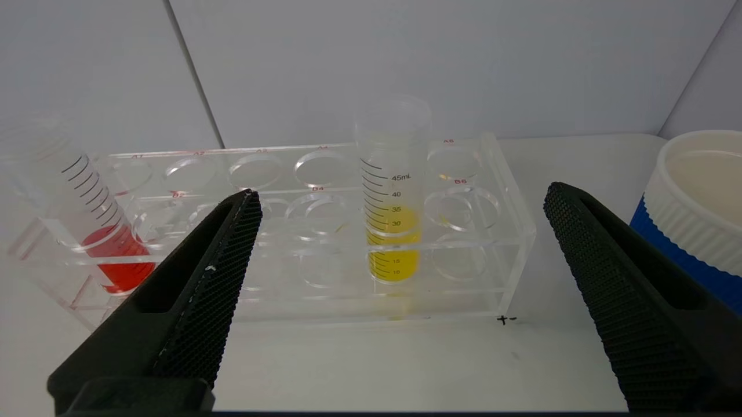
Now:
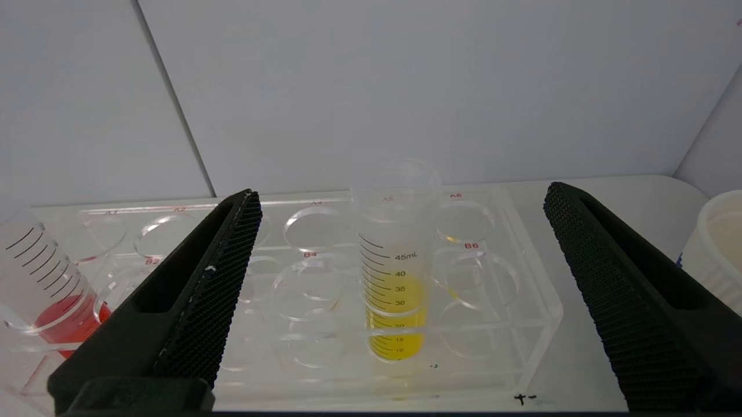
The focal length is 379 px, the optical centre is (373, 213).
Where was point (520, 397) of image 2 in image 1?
[502, 319]
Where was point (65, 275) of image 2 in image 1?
[104, 205]
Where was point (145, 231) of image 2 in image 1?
[168, 173]
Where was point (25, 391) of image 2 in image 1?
[74, 305]
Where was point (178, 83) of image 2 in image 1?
[188, 35]
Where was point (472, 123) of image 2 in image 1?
[467, 74]
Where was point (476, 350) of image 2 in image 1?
[464, 275]
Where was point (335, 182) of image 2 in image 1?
[338, 133]
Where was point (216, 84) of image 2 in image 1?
[224, 36]
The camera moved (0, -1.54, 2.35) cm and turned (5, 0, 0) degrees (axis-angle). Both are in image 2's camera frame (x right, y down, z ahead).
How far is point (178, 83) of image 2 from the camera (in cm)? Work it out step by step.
Same point in image 1: (188, 35)
Lens distortion: small
With the camera's turn undone = (188, 35) rotated by (-5, 0, 0) degrees = (195, 74)
Parallax in x = 195 - 178 = 17 px
Pixels from centre = 195 - 373 = -178 px
Depth = (focal length · move right - pixels from centre · move ahead) / parallax = (379 · 0 - (-178) · 2.35) / 17 = (0 - (-418.3)) / 17 = 418.3 / 17 = 24.6 cm
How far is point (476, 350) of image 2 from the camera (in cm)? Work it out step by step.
Same point in image 1: (464, 275)
Lens distortion: small
With the camera's turn undone = (464, 275) rotated by (-5, 0, 0) degrees = (466, 310)
Parallax in y = 310 - 350 = -40 px
Pixels from centre = 310 - 213 = 97 px
Depth = (focal length · move down - pixels from centre · move ahead) / parallax = (379 · (-1.54) - 97 · 2.35) / (-40) = (-583.66 - 227.95) / (-40) = -811.61 / (-40) = 20.3 cm
